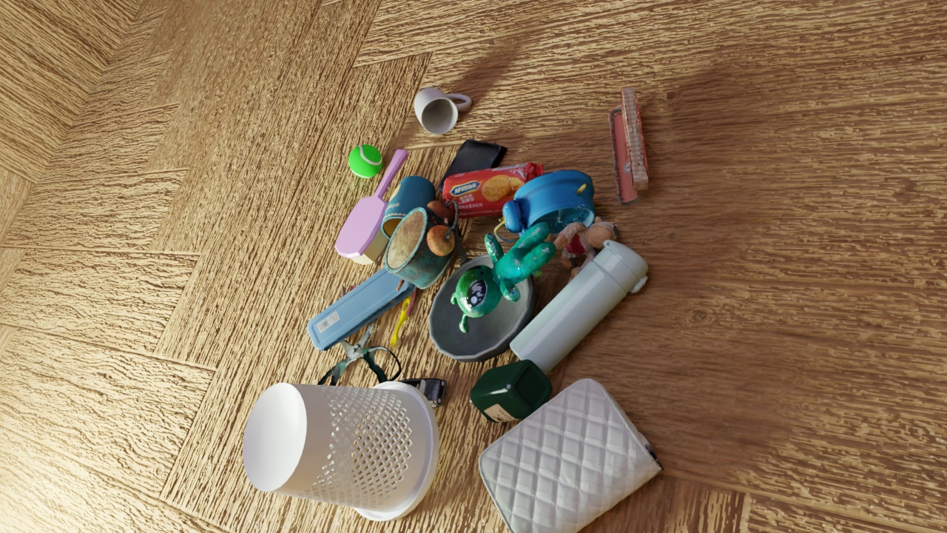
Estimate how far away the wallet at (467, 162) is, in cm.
117.6
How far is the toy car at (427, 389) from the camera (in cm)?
100.9
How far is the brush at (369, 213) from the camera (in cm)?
125.2
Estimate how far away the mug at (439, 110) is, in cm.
128.3
